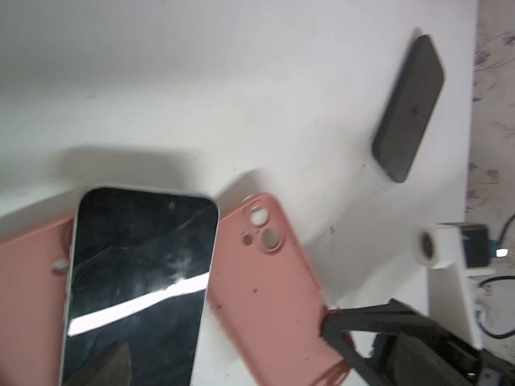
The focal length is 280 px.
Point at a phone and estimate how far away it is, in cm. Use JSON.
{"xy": [144, 235], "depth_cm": 14.4}
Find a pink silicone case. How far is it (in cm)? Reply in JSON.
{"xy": [264, 287], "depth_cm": 21.0}
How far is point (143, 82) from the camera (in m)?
0.158
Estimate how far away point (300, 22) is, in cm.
21.9
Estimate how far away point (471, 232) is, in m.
0.222
